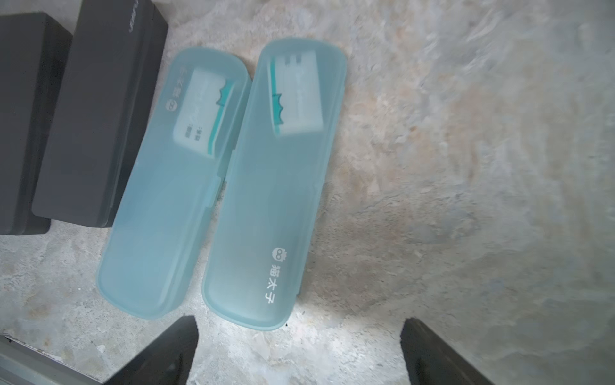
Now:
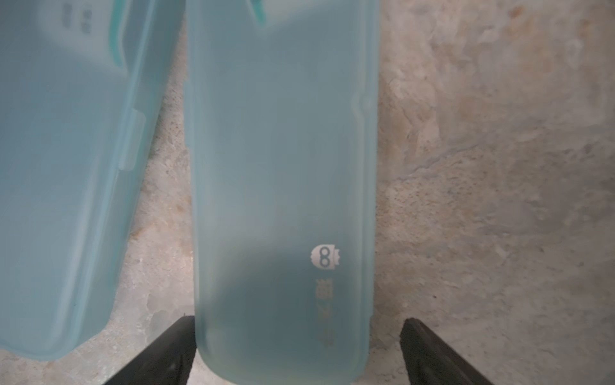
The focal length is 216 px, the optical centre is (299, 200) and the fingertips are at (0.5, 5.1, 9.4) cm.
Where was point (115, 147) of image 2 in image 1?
[204, 195]
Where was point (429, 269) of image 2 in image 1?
[378, 264]
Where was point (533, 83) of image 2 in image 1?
[425, 163]
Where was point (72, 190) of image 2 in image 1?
[178, 218]
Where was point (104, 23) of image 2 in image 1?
[207, 136]
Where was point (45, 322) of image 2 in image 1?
[153, 295]
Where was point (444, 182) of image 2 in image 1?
[383, 214]
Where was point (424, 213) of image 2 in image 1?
[373, 231]
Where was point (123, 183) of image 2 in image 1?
[205, 215]
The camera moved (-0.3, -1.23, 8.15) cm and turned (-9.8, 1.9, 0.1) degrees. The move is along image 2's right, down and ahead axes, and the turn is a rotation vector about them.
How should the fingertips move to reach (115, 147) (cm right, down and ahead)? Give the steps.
In image 1: (204, 195)
Lens distortion: small
Corrected for the turn = (204, 195) rotated by (9.8, -1.9, -0.1) degrees = (193, 157)
Disparity in x = 193 - 115 = 78 px
Pixels from centre = 193 - 299 = -106 px
Depth = (focal length * move right - pixels from centre * move ahead) / disparity = (216 * (-0.3) - (-106) * 8.15) / 78 = (-64.8 - (-863.9)) / 78 = 799.1 / 78 = 10.2 cm
Right of the camera ~ -8.7 cm
Down from the camera ~ -2.3 cm
From the fingertips = (right, down, depth) - fingertips = (-8.7, -2.3, 10.2) - (0.5, 5.1, 9.4) = (-9.2, -7.4, 0.8) cm
If I closed now, would that point be between the fingertips? no
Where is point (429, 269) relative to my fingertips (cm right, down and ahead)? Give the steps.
In image 1: (378, 264)
Lens distortion: small
Corrected for the turn = (378, 264) rotated by (9.8, -1.9, -0.1) degrees = (367, 225)
Disparity in x = 367 - 429 = -62 px
Pixels from centre = 367 - 299 = 68 px
Depth = (focal length * move right - pixels from centre * move ahead) / disparity = (216 * (-0.3) - 68 * 8.15) / (-62) = (-64.8 - 554.2) / (-62) = -619 / (-62) = 10.0 cm
Right of the camera ~ 6.0 cm
Down from the camera ~ 3.0 cm
From the fingertips = (right, down, depth) - fingertips = (6.0, 3.0, 10.0) - (0.5, 5.1, 9.4) = (5.5, -2.1, 0.6) cm
If I closed now, would that point be between the fingertips? no
